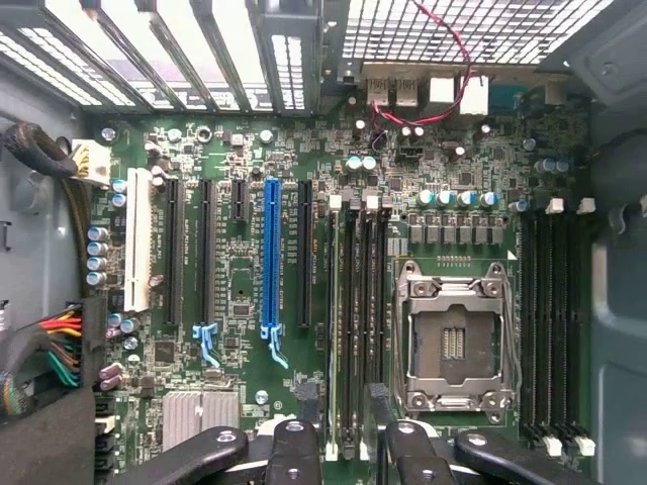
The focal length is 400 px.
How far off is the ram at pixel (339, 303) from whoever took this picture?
25.3 centimetres
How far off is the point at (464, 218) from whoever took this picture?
25.8 centimetres
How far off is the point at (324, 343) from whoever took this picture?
25.4 centimetres
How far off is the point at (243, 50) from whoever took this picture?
17.7 centimetres
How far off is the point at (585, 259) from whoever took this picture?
26.1 centimetres
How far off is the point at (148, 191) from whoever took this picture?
24.8 centimetres
